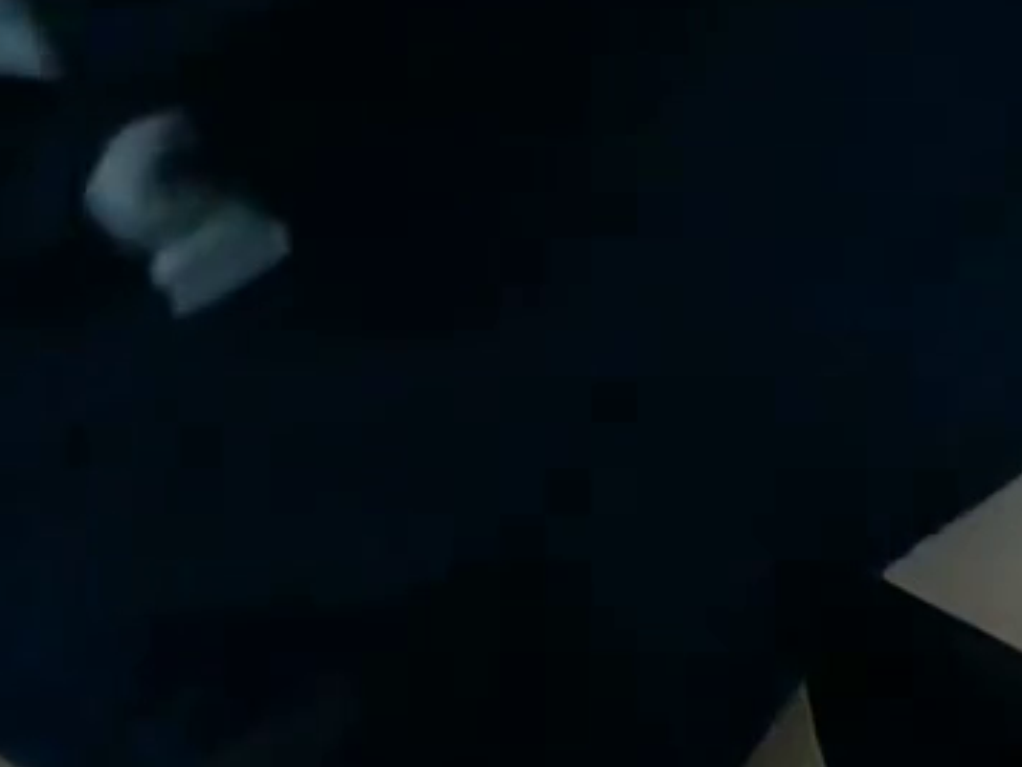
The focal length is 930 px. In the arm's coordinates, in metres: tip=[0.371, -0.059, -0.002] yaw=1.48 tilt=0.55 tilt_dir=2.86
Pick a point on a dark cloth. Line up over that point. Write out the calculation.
Dark cloth: pixel (759, 193)
Spot straight below the gripper: (685, 605)
Gap right in the image ≈ 0.009 m
Gap up in the image ≈ 0.049 m
Image right, in the arm's axes = (cos(yaw), sin(yaw)) = (cos(1.48), sin(1.48)) = (0.091, 0.996)
Image up, in the arm's axes = (-sin(yaw), cos(yaw)) = (-0.996, 0.091)
Move = gap right * image right + gap up * image up = 0.009 * (0.091, 0.996) + 0.049 * (-0.996, 0.091) = (-0.048, 0.013) m
Goal = tip + move = (0.371, -0.059) + (-0.048, 0.013) = (0.323, -0.046) m
Distance to move = sqrt((-0.048)^2 + 0.013^2) = 0.050 m
Already lined up (within 0.02 m)? 0.050 >= 0.02, so no
